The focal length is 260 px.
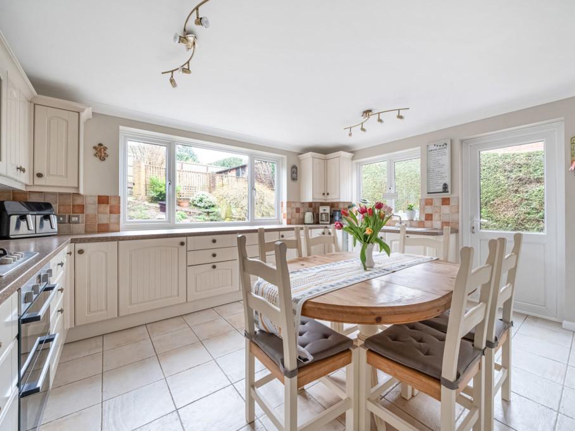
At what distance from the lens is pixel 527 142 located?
2673 mm

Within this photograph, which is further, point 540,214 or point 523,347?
point 540,214

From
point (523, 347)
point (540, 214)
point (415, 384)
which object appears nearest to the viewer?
point (415, 384)

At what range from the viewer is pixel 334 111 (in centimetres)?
288

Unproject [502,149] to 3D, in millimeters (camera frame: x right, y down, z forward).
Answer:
(2448, -745, 2851)

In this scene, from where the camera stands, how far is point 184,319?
2.73 metres

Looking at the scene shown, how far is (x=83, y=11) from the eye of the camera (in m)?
1.47

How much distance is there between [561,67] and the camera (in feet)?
6.39

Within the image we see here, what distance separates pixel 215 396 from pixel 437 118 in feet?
11.6

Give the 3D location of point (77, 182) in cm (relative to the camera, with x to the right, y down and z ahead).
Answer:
(-192, -30, 241)

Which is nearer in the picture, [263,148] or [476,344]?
[476,344]

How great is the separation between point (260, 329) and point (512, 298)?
1.34 metres

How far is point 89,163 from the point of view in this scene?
107 inches

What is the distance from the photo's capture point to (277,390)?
64.0 inches

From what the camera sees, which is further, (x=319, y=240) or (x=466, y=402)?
(x=319, y=240)

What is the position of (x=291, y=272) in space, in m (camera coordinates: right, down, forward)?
(0.03, 0.34, 1.54)

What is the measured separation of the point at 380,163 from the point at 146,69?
10.8ft

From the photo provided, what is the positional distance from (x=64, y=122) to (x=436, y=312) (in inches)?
124

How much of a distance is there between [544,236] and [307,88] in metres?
2.82

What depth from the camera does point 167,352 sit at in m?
2.09

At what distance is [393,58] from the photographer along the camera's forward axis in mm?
1862

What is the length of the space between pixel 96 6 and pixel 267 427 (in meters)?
2.44

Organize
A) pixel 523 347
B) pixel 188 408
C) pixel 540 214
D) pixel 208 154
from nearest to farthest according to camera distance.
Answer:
pixel 188 408, pixel 523 347, pixel 540 214, pixel 208 154
